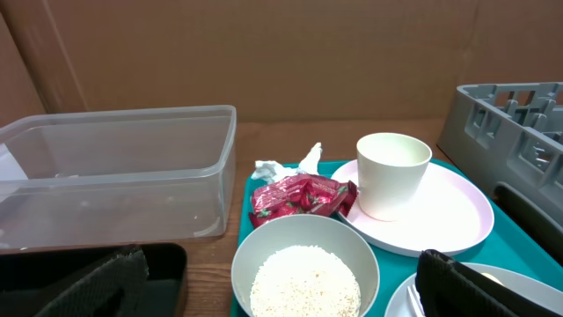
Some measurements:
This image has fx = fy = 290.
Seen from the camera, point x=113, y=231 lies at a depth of 31.1 cm.
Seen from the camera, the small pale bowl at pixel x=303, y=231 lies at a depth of 28.5 cm.
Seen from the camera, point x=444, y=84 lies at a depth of 57.7 cm.
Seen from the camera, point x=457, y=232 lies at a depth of 31.3 cm.
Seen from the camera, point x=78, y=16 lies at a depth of 55.4 cm.
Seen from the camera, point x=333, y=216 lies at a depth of 32.7 cm.
